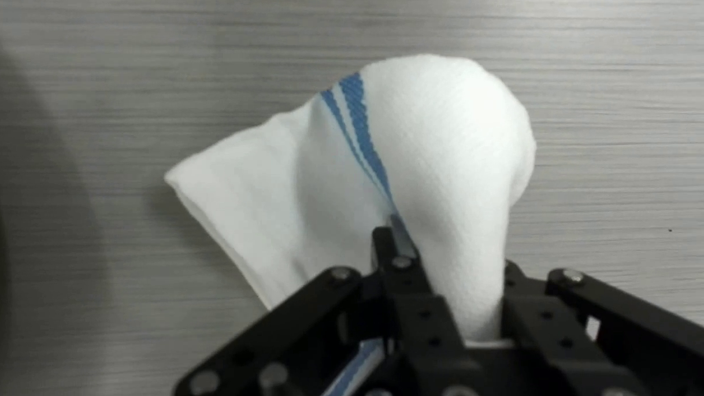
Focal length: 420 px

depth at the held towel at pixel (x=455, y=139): 13 centimeters
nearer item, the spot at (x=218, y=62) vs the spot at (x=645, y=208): the spot at (x=218, y=62)
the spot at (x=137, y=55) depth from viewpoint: 16 centimeters
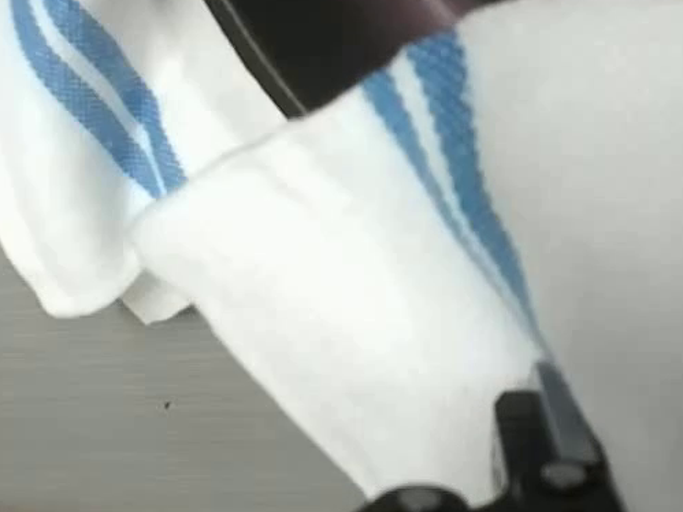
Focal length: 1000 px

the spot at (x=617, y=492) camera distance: 12 centimeters
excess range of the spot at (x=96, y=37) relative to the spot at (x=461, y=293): 16 centimeters
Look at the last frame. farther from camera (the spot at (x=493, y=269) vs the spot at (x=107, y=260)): the spot at (x=107, y=260)
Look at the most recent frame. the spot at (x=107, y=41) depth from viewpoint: 33 centimeters
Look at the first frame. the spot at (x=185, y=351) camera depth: 20 centimeters
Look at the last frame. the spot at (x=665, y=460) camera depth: 12 centimeters
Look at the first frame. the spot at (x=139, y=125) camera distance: 17 centimeters
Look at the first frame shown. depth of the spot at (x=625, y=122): 19 centimeters
